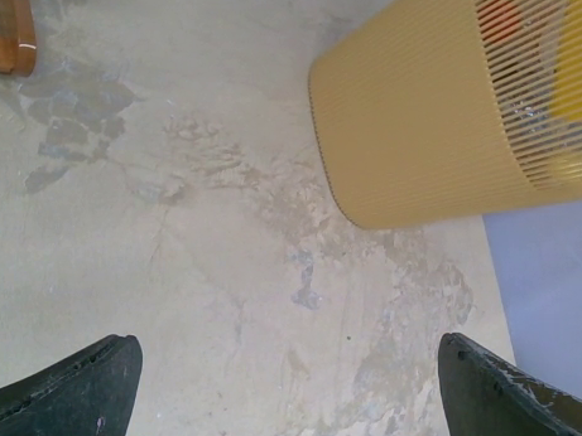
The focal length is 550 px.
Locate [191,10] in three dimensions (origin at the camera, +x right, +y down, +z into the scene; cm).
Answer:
(-8.7, -18.1, 49.4)

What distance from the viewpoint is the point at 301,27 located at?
585 mm

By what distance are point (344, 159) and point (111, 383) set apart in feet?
1.408

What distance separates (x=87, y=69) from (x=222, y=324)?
22.0 centimetres

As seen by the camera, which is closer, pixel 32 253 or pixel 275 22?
pixel 32 253

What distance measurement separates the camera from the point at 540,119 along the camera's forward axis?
388 millimetres

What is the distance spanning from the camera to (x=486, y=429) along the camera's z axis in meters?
0.104

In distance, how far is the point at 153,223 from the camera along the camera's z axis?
0.423 meters

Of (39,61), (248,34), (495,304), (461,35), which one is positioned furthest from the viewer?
(495,304)

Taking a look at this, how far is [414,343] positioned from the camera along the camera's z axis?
1.948 ft

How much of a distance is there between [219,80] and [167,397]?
276 mm

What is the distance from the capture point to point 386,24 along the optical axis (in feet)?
1.598

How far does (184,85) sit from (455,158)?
233mm

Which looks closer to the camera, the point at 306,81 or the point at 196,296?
the point at 196,296

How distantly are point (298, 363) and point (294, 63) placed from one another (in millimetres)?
300

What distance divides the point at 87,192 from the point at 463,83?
0.293 meters

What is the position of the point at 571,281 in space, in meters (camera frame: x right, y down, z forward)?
(0.380, 0.086, 0.713)

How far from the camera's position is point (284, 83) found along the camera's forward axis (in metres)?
0.549

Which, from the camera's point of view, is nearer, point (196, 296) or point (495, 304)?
point (196, 296)

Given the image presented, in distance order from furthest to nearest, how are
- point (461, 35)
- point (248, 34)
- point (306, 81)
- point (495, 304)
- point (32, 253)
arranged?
point (495, 304)
point (306, 81)
point (248, 34)
point (461, 35)
point (32, 253)

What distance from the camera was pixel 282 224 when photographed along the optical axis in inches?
19.95

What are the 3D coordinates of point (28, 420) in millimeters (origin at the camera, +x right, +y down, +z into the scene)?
(-43, 34, 89)

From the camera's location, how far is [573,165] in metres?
0.390
